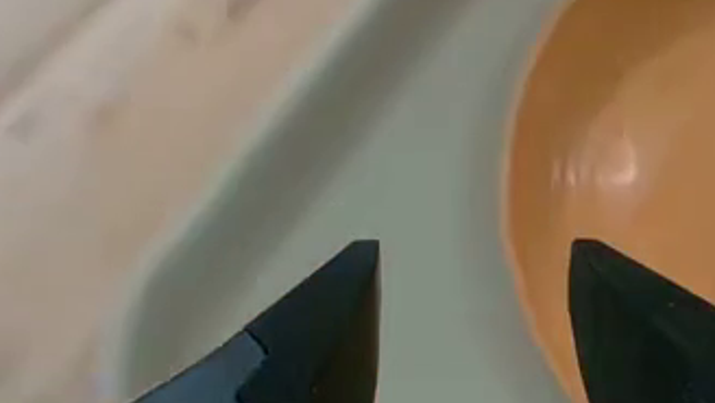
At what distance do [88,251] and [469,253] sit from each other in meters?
0.150

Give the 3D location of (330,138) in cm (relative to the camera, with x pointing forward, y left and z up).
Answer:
(28.9, 1.0, 2.6)

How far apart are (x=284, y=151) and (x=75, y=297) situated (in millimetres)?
97

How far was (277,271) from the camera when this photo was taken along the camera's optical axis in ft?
0.934

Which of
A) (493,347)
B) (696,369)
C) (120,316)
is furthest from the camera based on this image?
(493,347)

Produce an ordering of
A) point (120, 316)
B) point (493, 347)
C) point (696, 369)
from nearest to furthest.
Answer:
1. point (696, 369)
2. point (120, 316)
3. point (493, 347)

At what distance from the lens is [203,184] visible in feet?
0.950

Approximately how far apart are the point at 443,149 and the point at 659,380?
0.730 ft

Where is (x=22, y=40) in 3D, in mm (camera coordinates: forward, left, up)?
(292, 134, 65)

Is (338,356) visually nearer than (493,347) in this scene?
Yes

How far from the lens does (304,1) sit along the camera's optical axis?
0.300 m

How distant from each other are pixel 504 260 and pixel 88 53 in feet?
0.623

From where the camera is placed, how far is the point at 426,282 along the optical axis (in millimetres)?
288

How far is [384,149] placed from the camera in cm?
29.2

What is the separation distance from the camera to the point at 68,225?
0.937ft

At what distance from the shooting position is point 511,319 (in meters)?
0.288

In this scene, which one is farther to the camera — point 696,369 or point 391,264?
point 391,264

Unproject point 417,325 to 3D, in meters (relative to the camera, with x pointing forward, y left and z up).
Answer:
(0.286, -0.025, -0.049)

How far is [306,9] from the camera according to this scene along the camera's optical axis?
0.299 metres

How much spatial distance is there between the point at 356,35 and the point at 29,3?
0.135 m

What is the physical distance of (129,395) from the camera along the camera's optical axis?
0.845ft

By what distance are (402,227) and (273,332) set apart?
216mm

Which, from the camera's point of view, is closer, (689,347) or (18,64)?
(689,347)
